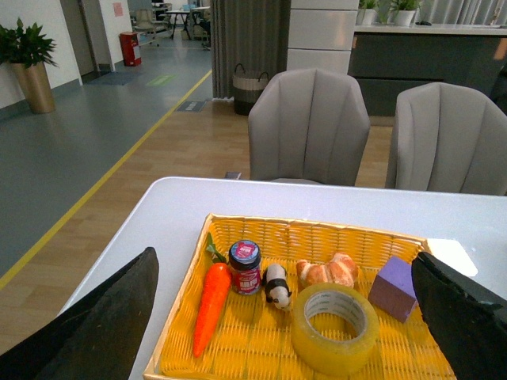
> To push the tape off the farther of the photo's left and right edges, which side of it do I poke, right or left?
right
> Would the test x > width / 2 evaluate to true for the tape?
yes
